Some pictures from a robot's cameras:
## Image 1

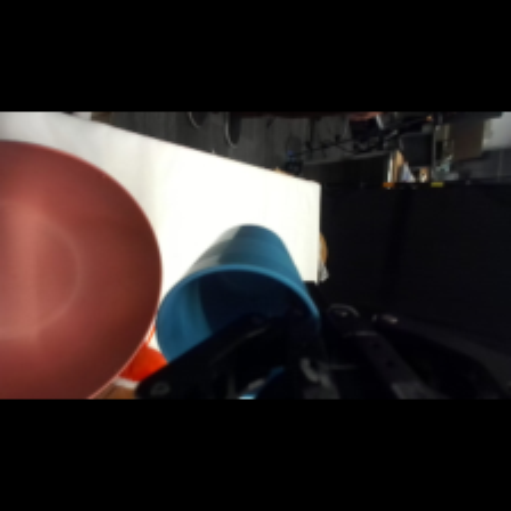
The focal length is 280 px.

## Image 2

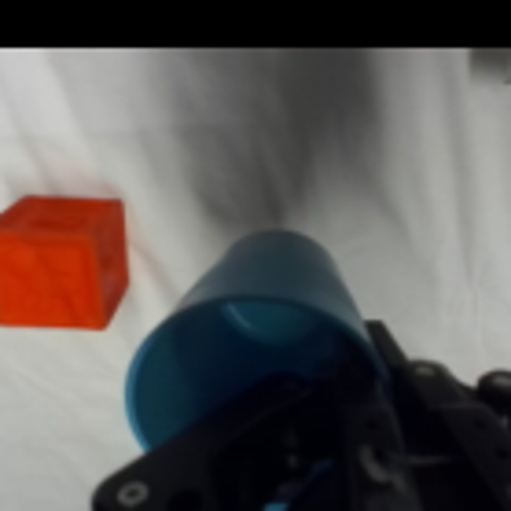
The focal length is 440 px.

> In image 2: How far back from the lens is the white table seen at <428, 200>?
approximately 26.3 centimeters
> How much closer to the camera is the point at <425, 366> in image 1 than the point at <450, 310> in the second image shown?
19.0 centimeters
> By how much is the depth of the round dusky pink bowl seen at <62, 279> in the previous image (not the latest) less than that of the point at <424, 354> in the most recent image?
8.1 centimeters
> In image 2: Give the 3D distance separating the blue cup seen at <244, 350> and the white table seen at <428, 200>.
approximately 15.2 centimeters
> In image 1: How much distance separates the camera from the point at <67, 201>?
approximately 20.8 centimeters
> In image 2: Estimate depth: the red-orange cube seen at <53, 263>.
approximately 23.1 centimeters
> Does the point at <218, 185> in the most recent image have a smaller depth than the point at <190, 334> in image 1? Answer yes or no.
no
